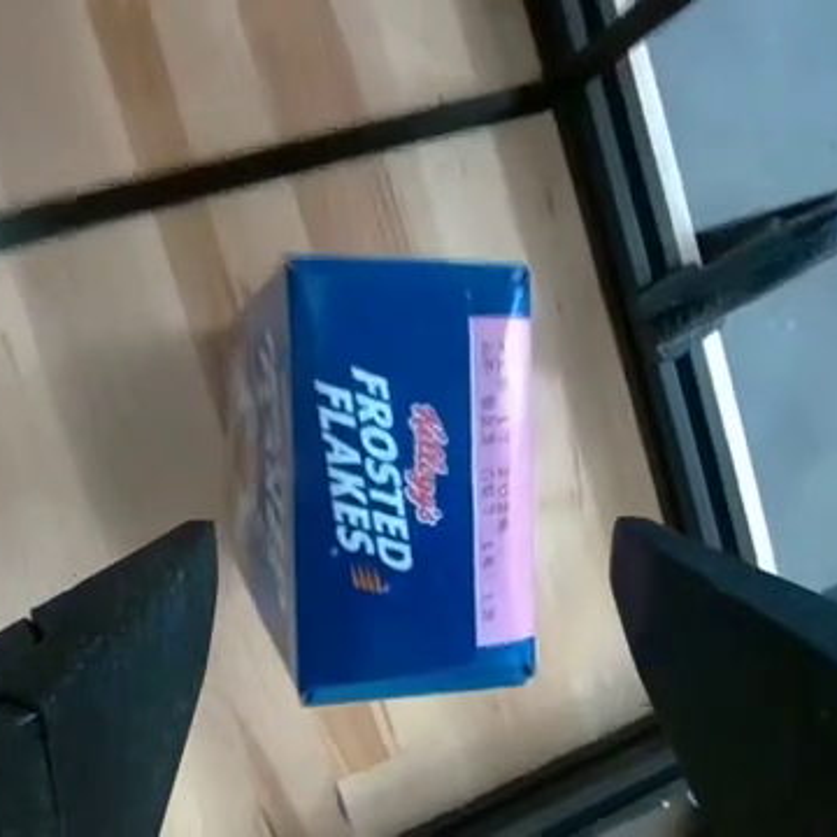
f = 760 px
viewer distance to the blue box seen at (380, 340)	0.119 m.
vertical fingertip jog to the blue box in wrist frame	Up by 0.026 m.
